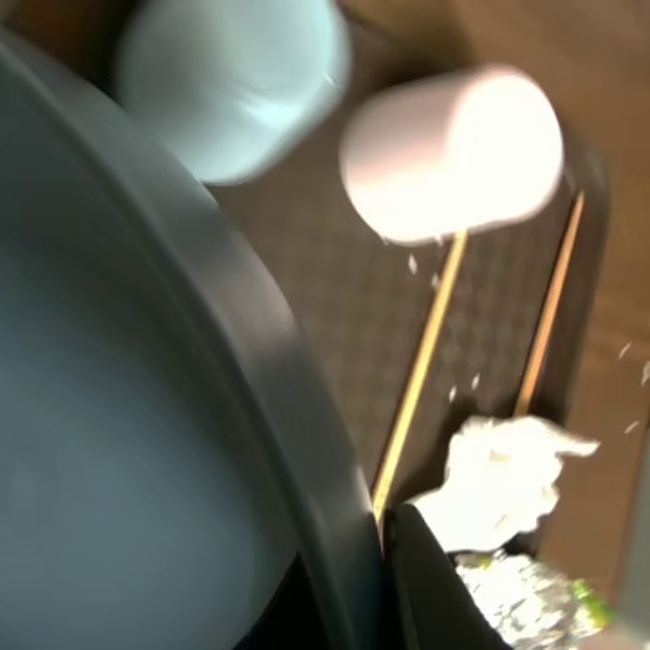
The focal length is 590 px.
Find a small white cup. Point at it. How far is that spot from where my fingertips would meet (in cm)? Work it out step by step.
Where the fingertips would meet: at (364, 534), depth ≈ 9.5 cm
Small white cup: at (452, 143), depth ≈ 22.8 cm
Ahead = object depth - fingertip depth = 22.8 - 9.5 = 13.3 cm
Right of the fingertips ≈ 3.3 cm
Down from the fingertips ≈ -10.5 cm
Distance = √(ahead² + right² + down²) = √(13.3² + 3.3² + (-10.5)²) = 17.3 cm
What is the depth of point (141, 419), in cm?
11.7
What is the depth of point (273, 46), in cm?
18.5
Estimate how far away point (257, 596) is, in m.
0.113
